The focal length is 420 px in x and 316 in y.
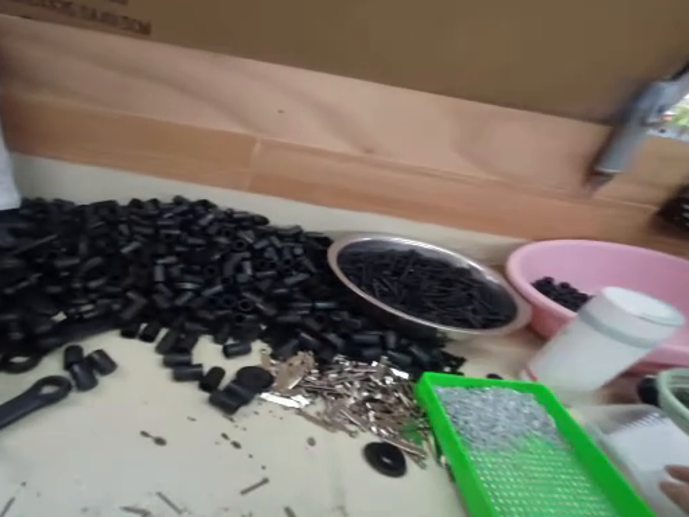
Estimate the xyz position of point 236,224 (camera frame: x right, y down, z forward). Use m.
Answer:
(-0.163, -0.069, 0.610)

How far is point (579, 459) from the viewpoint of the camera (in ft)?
1.51

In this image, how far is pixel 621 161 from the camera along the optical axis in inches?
25.93

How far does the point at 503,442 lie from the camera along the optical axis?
0.45m

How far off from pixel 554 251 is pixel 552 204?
0.12 metres

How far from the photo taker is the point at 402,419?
446mm

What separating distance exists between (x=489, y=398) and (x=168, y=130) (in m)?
0.61

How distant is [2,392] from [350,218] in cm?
54.3

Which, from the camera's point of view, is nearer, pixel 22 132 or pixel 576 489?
pixel 576 489

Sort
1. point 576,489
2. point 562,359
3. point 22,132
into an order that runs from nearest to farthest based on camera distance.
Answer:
point 576,489, point 562,359, point 22,132

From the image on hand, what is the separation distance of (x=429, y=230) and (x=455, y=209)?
0.06 meters

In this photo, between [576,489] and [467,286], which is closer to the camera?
[576,489]

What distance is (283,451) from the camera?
0.37m

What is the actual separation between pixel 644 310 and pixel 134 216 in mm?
625

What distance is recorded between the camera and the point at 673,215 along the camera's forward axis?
762 mm

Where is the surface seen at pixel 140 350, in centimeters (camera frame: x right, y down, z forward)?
(-21.5, 12.8, 41.9)

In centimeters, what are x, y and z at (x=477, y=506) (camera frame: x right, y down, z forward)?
(10.1, 25.8, 36.5)

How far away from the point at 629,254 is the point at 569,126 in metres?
0.30

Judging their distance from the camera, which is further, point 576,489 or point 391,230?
point 391,230

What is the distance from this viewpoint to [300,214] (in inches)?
27.23

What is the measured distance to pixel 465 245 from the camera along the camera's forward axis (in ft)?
2.51

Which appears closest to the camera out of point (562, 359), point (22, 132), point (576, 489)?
point (576, 489)

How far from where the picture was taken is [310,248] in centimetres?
66.0
